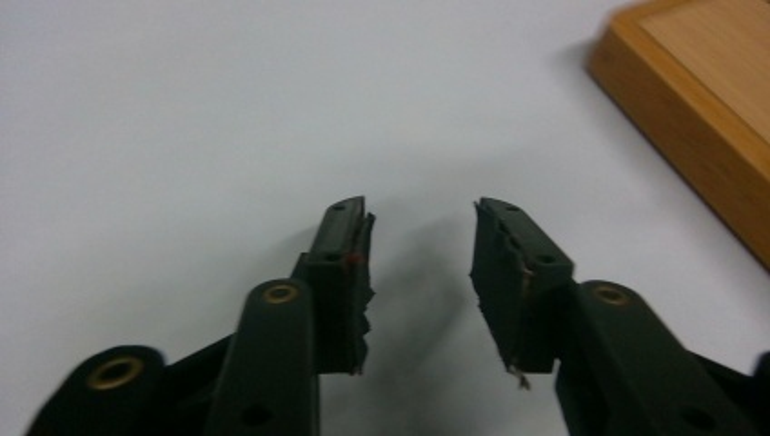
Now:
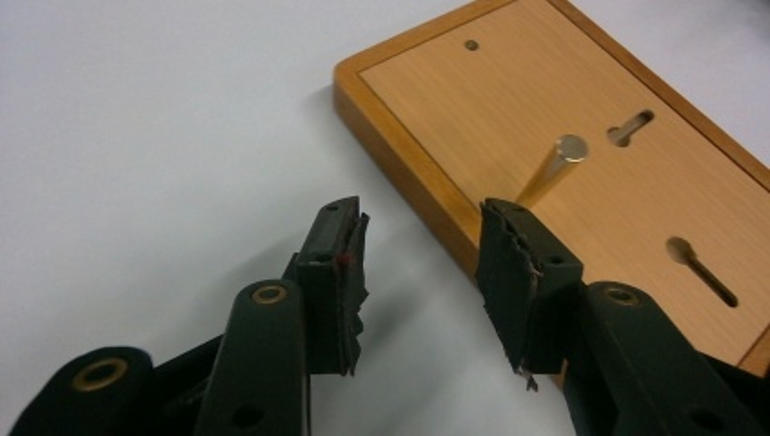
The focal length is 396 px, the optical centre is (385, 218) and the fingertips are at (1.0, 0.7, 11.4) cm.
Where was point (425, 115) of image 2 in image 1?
[723, 71]
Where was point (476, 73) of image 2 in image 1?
out of view
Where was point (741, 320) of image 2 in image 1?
out of view
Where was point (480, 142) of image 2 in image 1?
out of view
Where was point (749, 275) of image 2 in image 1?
out of view
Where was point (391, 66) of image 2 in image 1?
[674, 16]
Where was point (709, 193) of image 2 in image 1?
out of view
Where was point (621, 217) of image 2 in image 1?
out of view
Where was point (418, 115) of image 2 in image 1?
[714, 70]
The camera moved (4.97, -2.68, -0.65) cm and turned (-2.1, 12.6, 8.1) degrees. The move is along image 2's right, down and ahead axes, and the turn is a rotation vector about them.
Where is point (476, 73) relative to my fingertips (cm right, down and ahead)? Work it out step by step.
Same point in image 1: out of view, so can't triangulate
Estimated depth ≈ 16.4 cm
Right of the camera = (x - centre x) × depth / focal length = (476 - 385) × 16.4 / 396 = 3.8 cm
Down from the camera = (y - centre y) × depth / focal length = (73 - 218) × 16.4 / 396 = -6.0 cm
Offset = (right, down, depth) - fingertips = (3.8, -6.0, 16.4) - (1.0, 0.7, 11.4) = (2.8, -6.7, 5.0) cm
Between the fingers? no
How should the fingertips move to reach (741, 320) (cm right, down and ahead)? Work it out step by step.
Same point in image 1: out of view, so can't triangulate
Estimated depth ≈ 13.2 cm
Right of the camera = (x - centre x) × depth / focal length = (741 - 385) × 13.2 / 396 = 11.9 cm
Down from the camera = (y - centre y) × depth / focal length = (320 - 218) × 13.2 / 396 = 3.4 cm
Offset = (right, down, depth) - fingertips = (11.9, 3.4, 13.2) - (1.0, 0.7, 11.4) = (10.9, 2.7, 1.8) cm
Between the fingers? no
